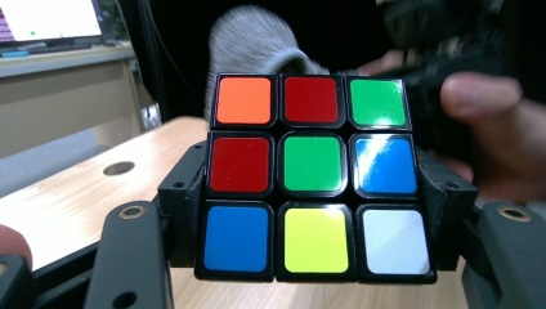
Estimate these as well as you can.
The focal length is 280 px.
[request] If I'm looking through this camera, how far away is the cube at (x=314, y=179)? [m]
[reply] 0.08
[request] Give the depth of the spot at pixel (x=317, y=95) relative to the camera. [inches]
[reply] 4
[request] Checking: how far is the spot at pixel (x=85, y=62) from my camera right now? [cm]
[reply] 148
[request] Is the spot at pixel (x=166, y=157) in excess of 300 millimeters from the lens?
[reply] yes
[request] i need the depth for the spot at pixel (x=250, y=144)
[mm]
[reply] 86
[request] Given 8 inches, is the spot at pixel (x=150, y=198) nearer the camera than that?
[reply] no
